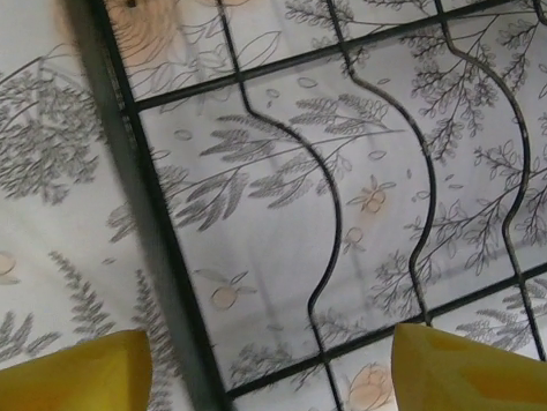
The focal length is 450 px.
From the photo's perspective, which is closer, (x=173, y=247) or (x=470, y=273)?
(x=173, y=247)

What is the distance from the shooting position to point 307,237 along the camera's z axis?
0.163 m

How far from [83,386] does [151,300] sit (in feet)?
0.279

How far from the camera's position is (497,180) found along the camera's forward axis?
0.177 meters

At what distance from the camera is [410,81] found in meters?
0.168

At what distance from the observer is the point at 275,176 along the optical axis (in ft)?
0.523

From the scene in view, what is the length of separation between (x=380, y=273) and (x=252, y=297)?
49mm

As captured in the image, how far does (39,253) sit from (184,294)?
0.049 meters

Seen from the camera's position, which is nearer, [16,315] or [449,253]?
[16,315]

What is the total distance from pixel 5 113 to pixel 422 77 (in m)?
0.147

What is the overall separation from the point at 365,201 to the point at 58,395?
12.3 centimetres

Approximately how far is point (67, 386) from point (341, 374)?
119 mm

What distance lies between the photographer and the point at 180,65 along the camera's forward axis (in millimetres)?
151

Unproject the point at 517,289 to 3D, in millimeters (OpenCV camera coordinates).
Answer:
(96, 33, 181)

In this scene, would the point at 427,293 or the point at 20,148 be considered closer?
the point at 20,148

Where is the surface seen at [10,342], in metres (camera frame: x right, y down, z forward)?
(-0.086, 0.045, 0.145)

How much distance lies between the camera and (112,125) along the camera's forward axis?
0.483 ft

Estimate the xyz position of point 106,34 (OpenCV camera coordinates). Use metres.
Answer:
(-0.056, -0.057, 0.145)

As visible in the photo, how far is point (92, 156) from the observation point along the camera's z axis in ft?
0.482

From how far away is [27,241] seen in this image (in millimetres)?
144

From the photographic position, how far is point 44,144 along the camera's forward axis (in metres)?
0.144
